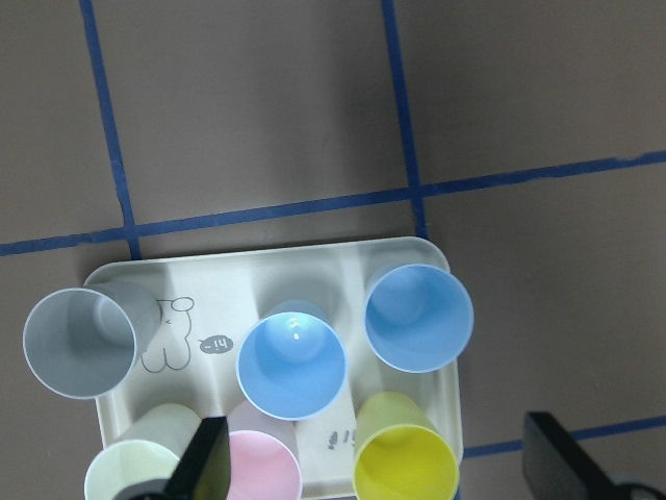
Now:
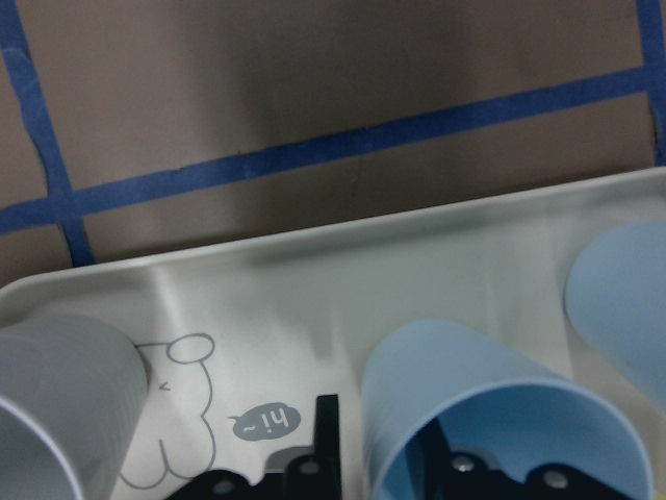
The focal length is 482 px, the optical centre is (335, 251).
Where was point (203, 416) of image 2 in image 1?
[185, 338]
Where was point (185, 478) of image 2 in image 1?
[174, 369]
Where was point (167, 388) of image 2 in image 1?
[169, 322]
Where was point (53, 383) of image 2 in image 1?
[126, 303]
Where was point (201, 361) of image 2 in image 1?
[187, 311]
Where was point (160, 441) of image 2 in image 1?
[164, 349]
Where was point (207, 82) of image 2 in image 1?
[200, 181]
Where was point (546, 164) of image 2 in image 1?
[359, 229]
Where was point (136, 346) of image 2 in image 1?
[157, 300]
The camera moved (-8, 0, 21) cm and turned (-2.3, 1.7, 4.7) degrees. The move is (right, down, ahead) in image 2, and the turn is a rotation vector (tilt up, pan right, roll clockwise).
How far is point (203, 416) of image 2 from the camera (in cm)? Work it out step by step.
Same point in image 1: (185, 338)
Lens distortion: small
Corrected for the turn = (185, 338) rotated by (2.3, -1.7, -4.7) degrees = (177, 331)
Shift in y = 331 − 416 = -85 px
Pixels from centre = 331 − 251 = 80 px
Depth = (focal length × move down − pixels from centre × move ahead) ÷ shift = (482 × 0 − 80 × 21) ÷ (-85) = (0 − 1680) ÷ (-85) = -1680 ÷ (-85) = 19.8 cm
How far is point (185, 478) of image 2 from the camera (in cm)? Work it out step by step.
Same point in image 1: (174, 369)
Lens distortion: small
Corrected for the turn = (174, 369) rotated by (2.3, -1.7, -4.7) degrees = (169, 363)
Shift in y = 363 − 478 = -115 px
Pixels from centre = 363 − 251 = 112 px
Depth = (focal length × move down − pixels from centre × move ahead) ÷ shift = (482 × 0 − 112 × 21) ÷ (-115) = (0 − 2352) ÷ (-115) = -2352 ÷ (-115) = 20.5 cm
